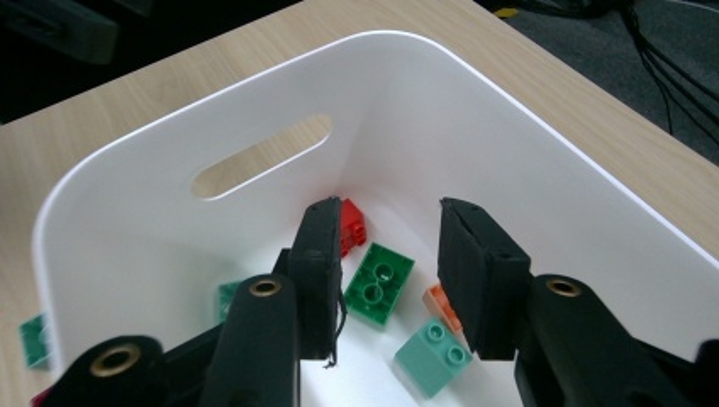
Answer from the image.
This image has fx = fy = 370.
> For this image, determine the depth of the green brick seen at (382, 282). Report lengths in mm. A rough figure will do. Digits only.
236
> Say the depth of the surface at (251, 314). Report lengths in mm. A rough figure will do. Digits only.
62
> Based on this photo, what's the distance between the green brick seen at (382, 282) and the surface at (418, 66)? Report lengths in mm. A rough figure will do. Digits only.
131
> the depth at the surface at (635, 204)? Report lengths in mm. A rough figure will do. Digits only.
128
> Estimate depth: the surface at (416, 253). Report lengths in mm. A rough figure will do. Digits only.
270
